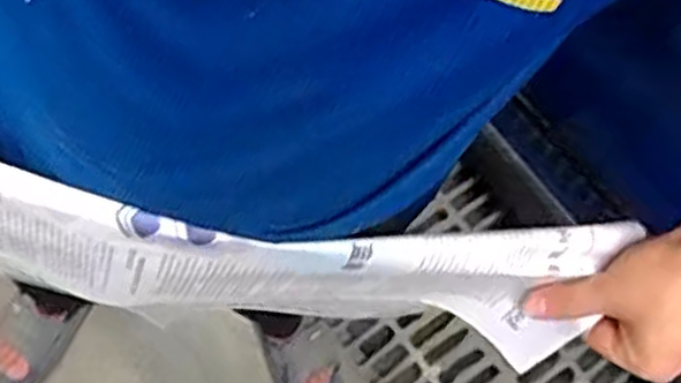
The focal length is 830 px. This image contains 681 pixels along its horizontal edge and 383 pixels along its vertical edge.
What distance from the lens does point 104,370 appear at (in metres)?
1.355

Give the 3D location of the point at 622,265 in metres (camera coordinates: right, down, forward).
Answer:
(0.155, 0.040, 0.488)

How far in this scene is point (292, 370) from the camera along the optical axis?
136.5 cm

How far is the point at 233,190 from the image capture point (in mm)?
392

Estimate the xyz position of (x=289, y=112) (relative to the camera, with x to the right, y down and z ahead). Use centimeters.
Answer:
(-2.2, -3.4, 35.4)

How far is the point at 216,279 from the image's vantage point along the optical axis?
0.488 metres

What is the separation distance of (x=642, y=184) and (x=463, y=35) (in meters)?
0.634

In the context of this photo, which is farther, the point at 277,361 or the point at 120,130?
the point at 277,361

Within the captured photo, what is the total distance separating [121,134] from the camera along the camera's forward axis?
37.8cm

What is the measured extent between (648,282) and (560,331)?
0.092 meters

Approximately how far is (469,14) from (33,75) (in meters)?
0.216

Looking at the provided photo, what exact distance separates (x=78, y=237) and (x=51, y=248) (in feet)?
0.118

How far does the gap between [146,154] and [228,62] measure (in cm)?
7.1

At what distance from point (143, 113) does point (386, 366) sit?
1140 millimetres

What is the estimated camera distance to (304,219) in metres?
0.417

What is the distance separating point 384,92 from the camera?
1.130ft

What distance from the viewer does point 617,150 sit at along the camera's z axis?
90.5 cm

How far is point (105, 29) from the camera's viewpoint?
333 mm

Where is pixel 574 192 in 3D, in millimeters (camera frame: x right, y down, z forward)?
(246, -1, 927)
